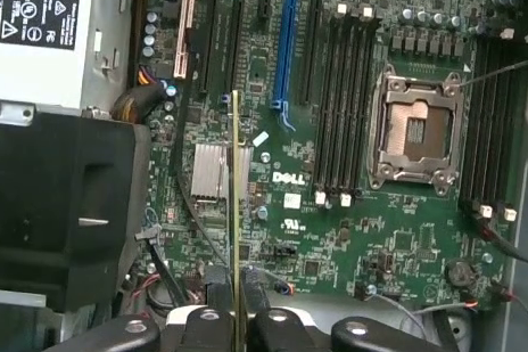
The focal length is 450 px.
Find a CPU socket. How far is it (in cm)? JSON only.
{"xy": [418, 112], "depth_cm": 36.6}
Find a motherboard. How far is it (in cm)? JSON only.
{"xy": [349, 48], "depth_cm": 36.6}
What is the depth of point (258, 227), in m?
0.37
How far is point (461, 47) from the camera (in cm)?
36.5
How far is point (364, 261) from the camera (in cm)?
36.9
